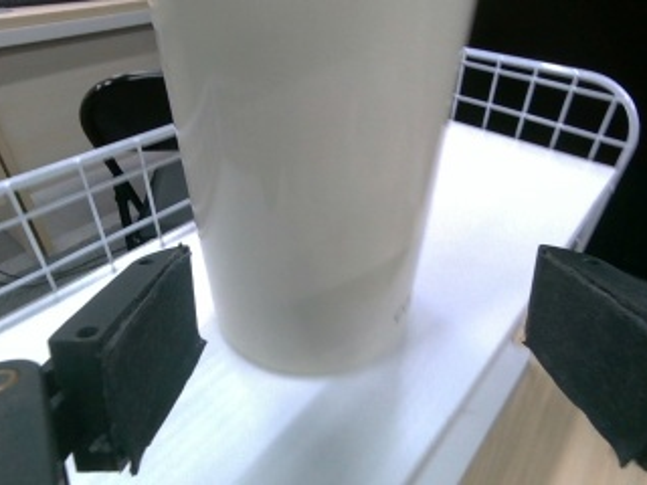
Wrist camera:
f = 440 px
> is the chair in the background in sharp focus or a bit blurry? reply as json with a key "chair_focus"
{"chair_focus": "a bit blurry"}
> If I'm looking through this camera, how far away is the spot at (427,114)? Tell me briefly.
That's 10.8 cm.
> What's the depth of the spot at (415,168) in this frame? Tell me briefly.
About 11.6 cm.
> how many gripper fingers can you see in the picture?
two gripper fingers
> What's the depth to the spot at (43,164)? Tell me briefly.
It's about 137.6 cm away.
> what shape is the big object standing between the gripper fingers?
it's roughly a cylinder that narrows a bit toward the bottom.
